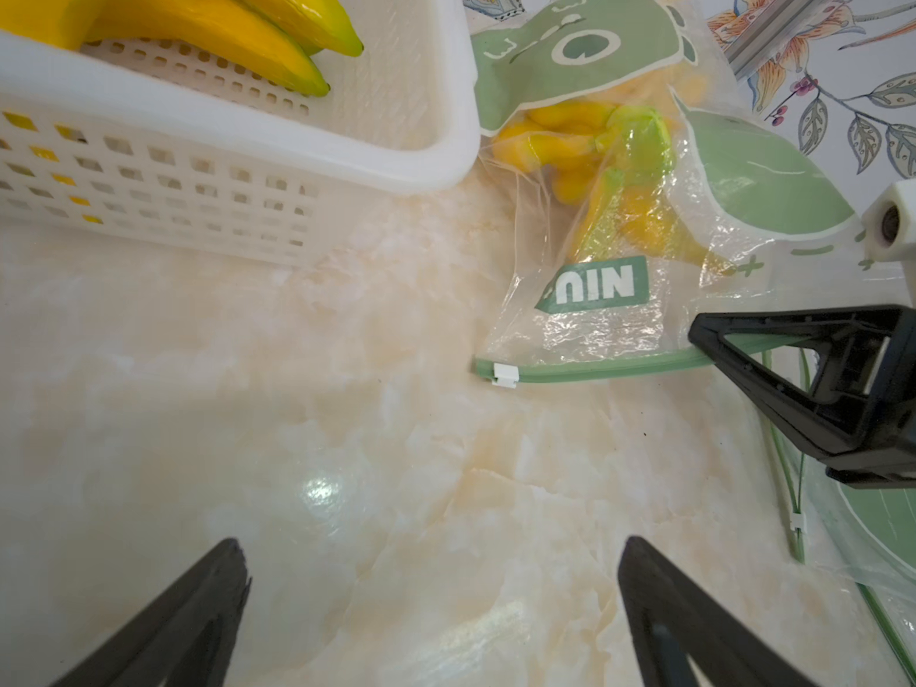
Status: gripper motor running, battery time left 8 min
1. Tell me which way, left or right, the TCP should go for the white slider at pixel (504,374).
right
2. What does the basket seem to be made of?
It seems to be made of white plastic.
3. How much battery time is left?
8 min
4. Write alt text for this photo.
A black robot gripper at the edge of a clear zip bag, next to a white basket of yellow fruit.
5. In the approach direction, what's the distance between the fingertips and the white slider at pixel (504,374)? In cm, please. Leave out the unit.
12.6
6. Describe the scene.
A shiny, beige marble-look surface holds a white perforated basket with yellow and green banana-like fruit in it. Beside it is a clear zip bag with green printing and more yellow items inside, with a black gripper at its edge. Two blurry dark fingertips show at the bottom, and a floral pattern is visible at the top right.
